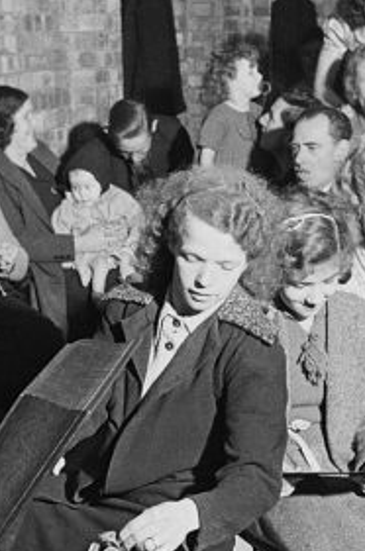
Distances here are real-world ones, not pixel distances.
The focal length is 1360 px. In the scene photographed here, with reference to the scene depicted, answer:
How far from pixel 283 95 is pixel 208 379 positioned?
3.69 meters

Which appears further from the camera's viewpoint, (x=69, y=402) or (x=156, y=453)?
(x=156, y=453)

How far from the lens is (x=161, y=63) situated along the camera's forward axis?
9110 mm

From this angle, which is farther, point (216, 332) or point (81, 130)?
point (81, 130)

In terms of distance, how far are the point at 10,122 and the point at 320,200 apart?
2.87 m

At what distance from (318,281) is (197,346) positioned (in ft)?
1.71

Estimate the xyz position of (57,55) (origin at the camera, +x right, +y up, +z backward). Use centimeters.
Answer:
(-72, 126, -788)

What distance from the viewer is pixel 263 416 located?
3.26m

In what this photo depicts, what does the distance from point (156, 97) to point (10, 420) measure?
276 inches

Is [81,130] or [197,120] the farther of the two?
[197,120]

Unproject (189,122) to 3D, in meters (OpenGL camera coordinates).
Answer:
(0.06, 1.23, -10.99)

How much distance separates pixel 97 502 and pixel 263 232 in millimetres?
799

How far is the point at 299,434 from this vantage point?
12.0 feet

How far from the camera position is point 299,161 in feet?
16.4

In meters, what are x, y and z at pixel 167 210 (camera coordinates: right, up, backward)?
(-0.04, 0.17, -3.52)

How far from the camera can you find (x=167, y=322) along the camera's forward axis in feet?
11.3

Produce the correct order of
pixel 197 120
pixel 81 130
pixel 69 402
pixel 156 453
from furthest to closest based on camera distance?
pixel 197 120
pixel 81 130
pixel 156 453
pixel 69 402

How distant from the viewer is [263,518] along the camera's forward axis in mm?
3484

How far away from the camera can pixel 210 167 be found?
370 cm

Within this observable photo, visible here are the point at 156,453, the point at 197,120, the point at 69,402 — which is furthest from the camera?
the point at 197,120

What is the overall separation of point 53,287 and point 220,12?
247 inches

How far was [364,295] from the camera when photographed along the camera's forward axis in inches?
161

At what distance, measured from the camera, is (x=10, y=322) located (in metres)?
5.44
